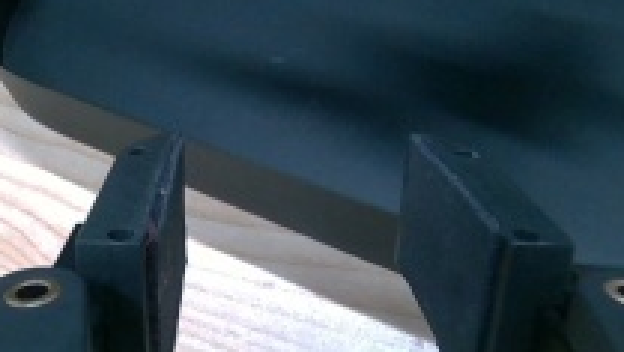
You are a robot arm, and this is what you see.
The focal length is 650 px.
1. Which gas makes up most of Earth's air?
Nitrogen
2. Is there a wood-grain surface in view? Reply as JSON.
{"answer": "yes"}
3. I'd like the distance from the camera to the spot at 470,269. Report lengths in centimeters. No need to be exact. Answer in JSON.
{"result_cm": 8}
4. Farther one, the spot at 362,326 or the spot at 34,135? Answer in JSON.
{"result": "spot at 34,135"}
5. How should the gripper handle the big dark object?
Approach its edge slowly and grip it gently, keeping it level.
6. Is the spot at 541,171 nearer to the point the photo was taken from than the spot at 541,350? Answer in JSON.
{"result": false}
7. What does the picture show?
Two dark gripper jaws are held open in front of a large, smooth, dark object with a rounded corner, above a pale wood-grain surface.
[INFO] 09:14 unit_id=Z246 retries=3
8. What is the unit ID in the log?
Z246
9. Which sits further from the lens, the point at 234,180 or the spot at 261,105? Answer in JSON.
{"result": "spot at 261,105"}
